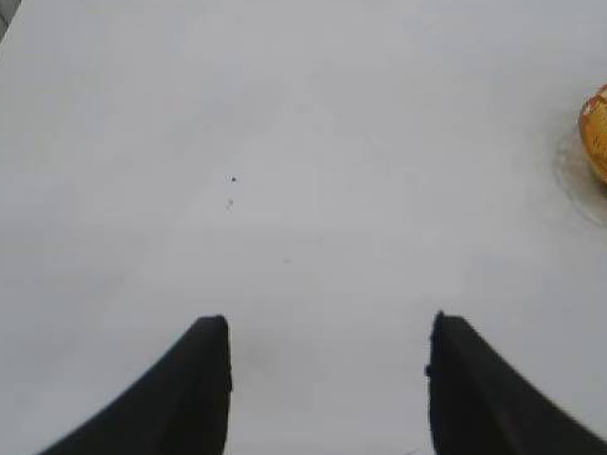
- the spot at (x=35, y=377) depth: 36.6 centimeters
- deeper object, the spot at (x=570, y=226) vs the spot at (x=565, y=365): the spot at (x=570, y=226)
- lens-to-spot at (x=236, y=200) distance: 43.4 centimeters
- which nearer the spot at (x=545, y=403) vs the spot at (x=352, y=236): the spot at (x=545, y=403)
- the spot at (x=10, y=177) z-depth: 44.9 centimeters
